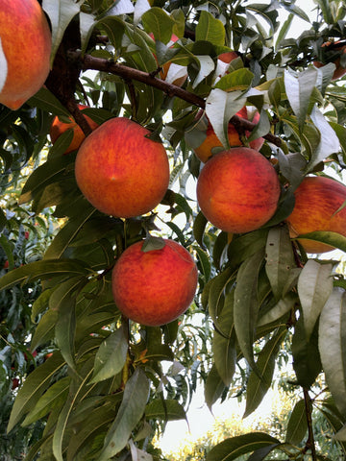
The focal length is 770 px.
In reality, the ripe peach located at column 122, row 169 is 3.0 inches wide.
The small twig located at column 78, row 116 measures 0.3 inches across.
